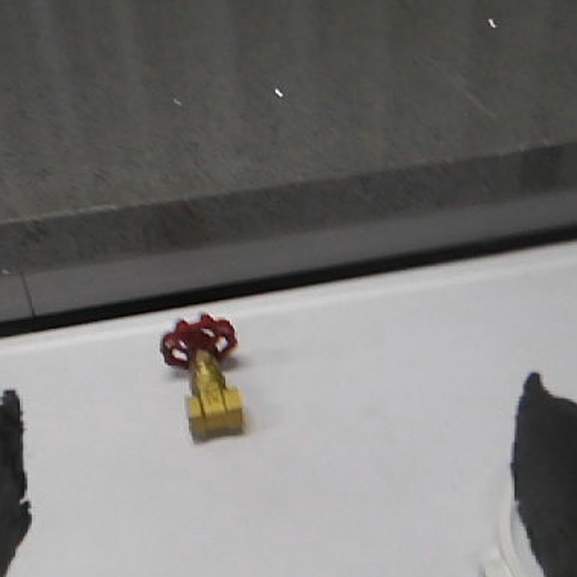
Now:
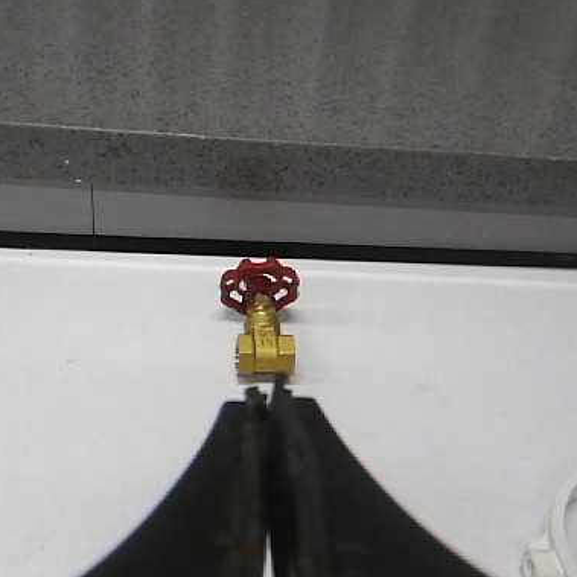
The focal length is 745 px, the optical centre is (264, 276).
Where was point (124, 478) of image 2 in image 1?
[98, 562]
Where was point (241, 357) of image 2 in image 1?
[192, 420]
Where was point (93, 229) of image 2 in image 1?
[32, 311]
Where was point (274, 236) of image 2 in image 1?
[207, 280]
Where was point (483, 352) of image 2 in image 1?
[420, 356]
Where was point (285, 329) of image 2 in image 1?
[231, 380]
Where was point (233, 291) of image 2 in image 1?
[176, 350]
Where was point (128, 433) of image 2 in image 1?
[96, 514]
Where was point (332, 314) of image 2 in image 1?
[274, 347]
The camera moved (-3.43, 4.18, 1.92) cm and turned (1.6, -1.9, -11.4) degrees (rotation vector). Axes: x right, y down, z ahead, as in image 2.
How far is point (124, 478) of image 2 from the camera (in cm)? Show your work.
Match in image 1: (98, 562)
Lens distortion: small
Corrected for the turn = (98, 562) rotated by (-1.6, 1.9, 11.4) degrees = (67, 547)
Shift in y = 547 - 478 = 69 px
Pixels from centre = 547 - 276 = 271 px
Depth = (focal length * move down - pixels from centre * move ahead) / shift = (745 * 4.18 - 271 * 1.92) / 69 = (3114.1 - 520.32) / 69 = 2593.78 / 69 = 37.6 cm
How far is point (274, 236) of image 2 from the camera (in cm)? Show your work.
Match in image 1: (207, 280)
Lens distortion: small
Corrected for the turn = (207, 280) rotated by (-1.6, 1.9, 11.4) degrees = (230, 292)
Shift in y = 292 - 236 = 56 px
Pixels from centre = 292 - 276 = 16 px
Depth = (focal length * move down - pixels from centre * move ahead) / shift = (745 * 4.18 - 16 * 1.92) / 56 = (3114.1 - 30.72) / 56 = 3083.38 / 56 = 55.1 cm
